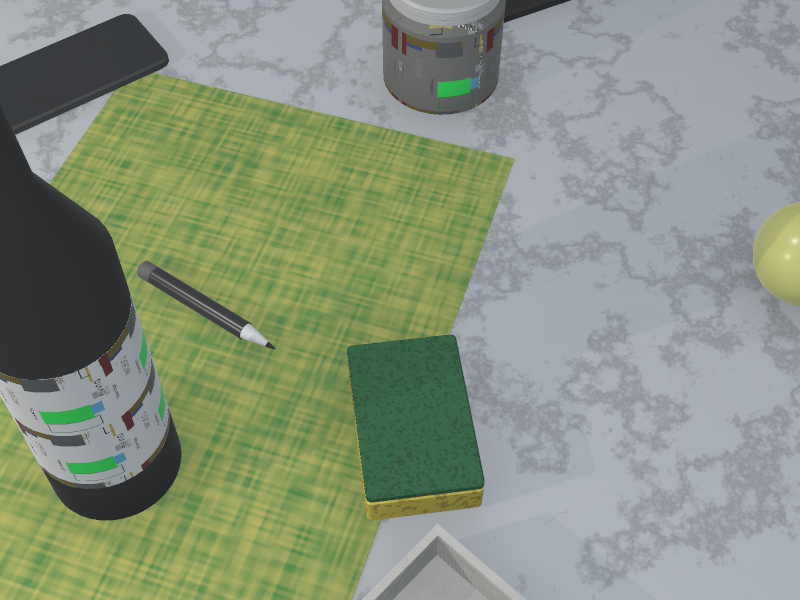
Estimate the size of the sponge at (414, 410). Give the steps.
Real size ≈ 10.5 cm
Opposite edges: (405, 339), (427, 513)
Size in the image = sqrt((427 - 405)^2 + (513 - 339)^2) = 175 px
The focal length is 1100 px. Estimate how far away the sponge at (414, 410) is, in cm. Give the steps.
Depth = focal length * real size / size in the image = 1100 * 10.5 / 175 = 66.0 cm
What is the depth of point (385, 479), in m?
0.607
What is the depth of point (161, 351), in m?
0.692
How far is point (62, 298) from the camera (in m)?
0.473
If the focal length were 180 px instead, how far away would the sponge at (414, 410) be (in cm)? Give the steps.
Depth = focal length * real size / size in the image = 180 * 10.5 / 175 = 10.8 cm
